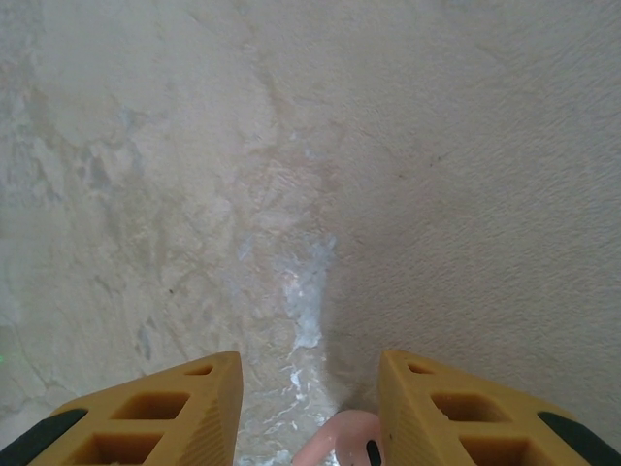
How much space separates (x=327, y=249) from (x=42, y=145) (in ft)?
0.611

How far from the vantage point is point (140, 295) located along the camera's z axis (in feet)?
0.519

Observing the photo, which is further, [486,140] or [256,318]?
[256,318]

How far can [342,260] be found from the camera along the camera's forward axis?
116 mm

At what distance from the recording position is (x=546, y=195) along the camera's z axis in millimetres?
91

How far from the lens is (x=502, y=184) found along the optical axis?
0.096m

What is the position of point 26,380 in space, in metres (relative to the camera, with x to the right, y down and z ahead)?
(-0.145, 0.077, 0.195)

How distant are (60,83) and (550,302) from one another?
245 mm

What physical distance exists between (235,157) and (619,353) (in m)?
0.123

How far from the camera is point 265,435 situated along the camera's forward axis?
0.123m

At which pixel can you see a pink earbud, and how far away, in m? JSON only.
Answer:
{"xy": [347, 439], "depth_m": 0.098}

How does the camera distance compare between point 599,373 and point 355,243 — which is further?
point 355,243

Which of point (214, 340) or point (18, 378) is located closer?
point (214, 340)

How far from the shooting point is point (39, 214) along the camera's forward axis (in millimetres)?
204

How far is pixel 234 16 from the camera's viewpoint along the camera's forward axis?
14.8cm

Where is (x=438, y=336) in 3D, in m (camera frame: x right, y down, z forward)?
(0.034, 0.028, 0.100)

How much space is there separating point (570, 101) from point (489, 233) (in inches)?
1.43

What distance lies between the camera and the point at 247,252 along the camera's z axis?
0.437 feet
